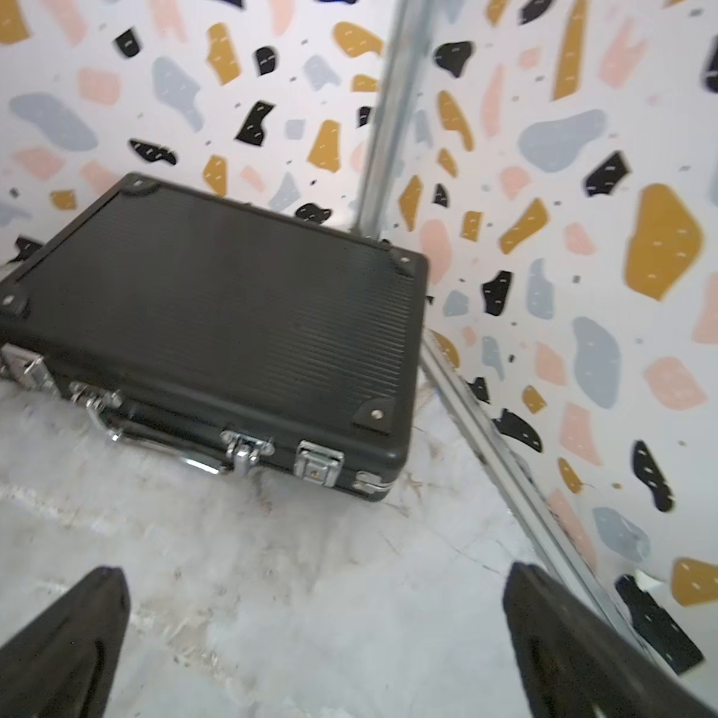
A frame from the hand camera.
Looking at this frame, how far are the fingertips from the black briefcase at pixel [207, 330] in inches? Answer in a sentence.
Answer: It measures 7.9 in.
